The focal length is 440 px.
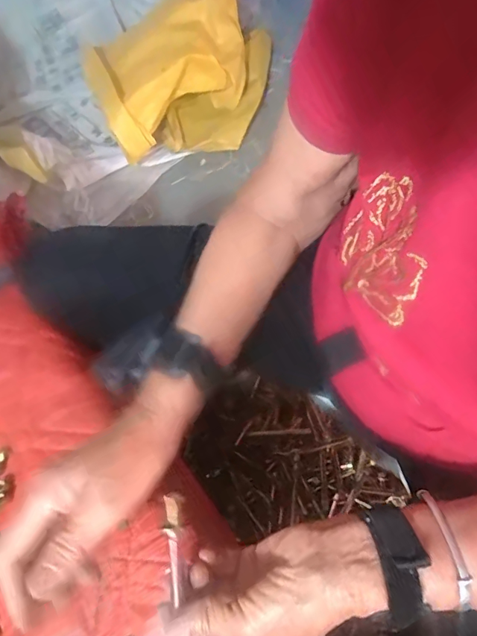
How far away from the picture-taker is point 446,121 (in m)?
0.204

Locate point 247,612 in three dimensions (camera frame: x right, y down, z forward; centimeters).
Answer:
(0.5, 17.8, 26.8)

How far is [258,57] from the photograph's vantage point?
1.262m

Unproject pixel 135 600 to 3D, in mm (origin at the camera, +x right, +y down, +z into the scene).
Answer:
(-79, 218, 344)

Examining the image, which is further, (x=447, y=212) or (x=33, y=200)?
(x=33, y=200)

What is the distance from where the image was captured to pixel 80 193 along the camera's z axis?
42.74 inches

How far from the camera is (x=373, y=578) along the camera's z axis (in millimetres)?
262

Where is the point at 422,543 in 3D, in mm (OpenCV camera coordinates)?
(115, 141, 273)

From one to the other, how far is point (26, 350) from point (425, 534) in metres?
0.383

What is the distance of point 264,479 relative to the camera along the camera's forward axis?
26.05 inches

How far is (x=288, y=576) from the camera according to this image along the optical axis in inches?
10.70

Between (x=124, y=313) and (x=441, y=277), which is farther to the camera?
(x=124, y=313)

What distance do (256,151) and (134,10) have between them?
0.596m

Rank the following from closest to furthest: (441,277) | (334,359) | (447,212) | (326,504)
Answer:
(447,212) < (441,277) < (334,359) < (326,504)

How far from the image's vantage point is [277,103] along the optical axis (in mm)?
1138

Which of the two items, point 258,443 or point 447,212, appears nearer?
point 447,212

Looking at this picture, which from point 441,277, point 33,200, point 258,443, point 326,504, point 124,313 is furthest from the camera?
point 33,200

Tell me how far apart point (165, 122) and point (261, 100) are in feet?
0.855

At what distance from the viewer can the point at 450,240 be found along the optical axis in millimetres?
230

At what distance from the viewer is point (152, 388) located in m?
0.305

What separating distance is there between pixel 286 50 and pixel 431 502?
138.6 cm

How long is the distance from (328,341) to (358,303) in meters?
0.078

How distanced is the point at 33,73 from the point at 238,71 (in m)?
0.626
